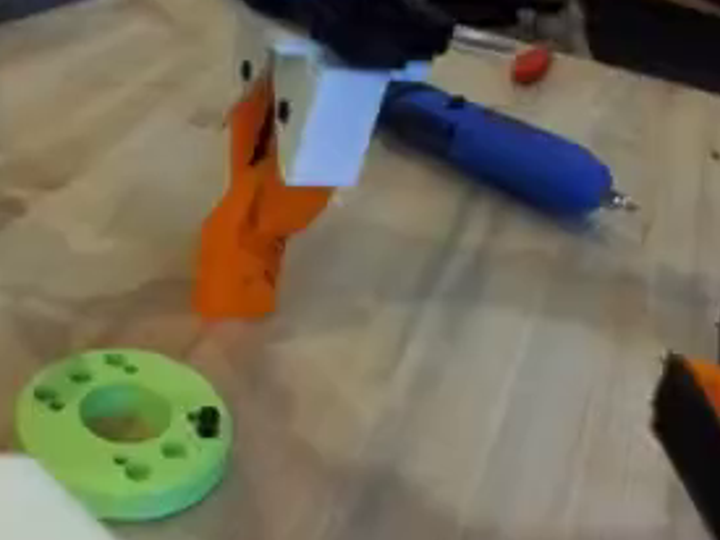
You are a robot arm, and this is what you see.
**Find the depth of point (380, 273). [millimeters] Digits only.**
553

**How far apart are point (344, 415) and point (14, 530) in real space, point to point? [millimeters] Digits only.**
289

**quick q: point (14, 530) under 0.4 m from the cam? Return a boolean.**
true

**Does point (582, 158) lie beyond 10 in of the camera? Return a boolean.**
true

